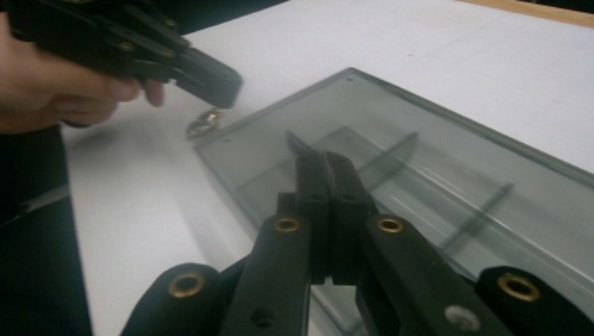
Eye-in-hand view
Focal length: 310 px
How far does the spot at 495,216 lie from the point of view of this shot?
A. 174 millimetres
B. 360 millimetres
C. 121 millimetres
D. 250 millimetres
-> A
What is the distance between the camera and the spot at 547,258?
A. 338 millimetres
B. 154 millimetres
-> B
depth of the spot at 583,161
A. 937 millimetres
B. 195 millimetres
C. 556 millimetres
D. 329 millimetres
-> B
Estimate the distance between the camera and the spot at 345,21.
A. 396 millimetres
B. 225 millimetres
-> A
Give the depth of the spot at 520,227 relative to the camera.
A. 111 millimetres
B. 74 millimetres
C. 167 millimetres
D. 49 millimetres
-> C
